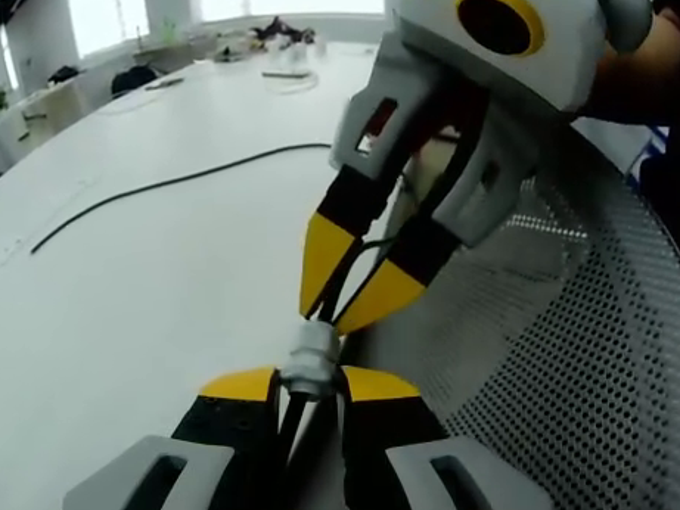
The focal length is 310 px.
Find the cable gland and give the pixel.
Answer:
(309, 358)

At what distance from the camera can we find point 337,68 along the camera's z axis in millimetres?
1012

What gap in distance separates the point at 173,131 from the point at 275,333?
1.951 feet

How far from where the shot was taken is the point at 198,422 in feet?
0.225

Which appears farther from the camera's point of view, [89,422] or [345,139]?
[89,422]

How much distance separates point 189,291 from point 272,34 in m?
1.633

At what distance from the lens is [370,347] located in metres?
0.284

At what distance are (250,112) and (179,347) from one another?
1.995 ft

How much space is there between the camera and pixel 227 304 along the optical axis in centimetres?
30.9

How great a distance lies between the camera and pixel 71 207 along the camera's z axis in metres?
0.420

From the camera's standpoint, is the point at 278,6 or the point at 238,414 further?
the point at 278,6

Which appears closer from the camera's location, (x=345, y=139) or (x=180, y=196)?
(x=345, y=139)

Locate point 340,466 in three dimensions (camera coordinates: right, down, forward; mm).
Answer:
(5, 169, 208)

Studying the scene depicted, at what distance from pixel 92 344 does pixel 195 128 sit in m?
0.550

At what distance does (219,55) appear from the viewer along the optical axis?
3.937 ft

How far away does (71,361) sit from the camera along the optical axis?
23.3 cm

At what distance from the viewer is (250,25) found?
1946 millimetres

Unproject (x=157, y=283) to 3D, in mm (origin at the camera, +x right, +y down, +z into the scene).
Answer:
(-212, 38, 321)
